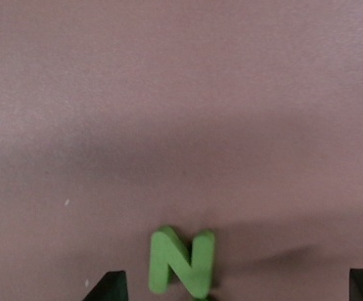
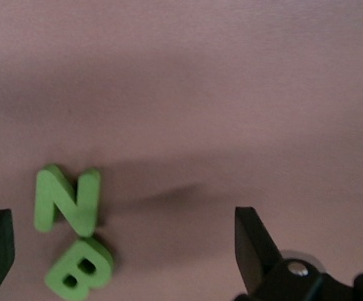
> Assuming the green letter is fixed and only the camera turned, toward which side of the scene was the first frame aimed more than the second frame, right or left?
left
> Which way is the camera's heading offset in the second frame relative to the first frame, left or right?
right
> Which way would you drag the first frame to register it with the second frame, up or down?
up
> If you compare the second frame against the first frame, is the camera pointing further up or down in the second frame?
down
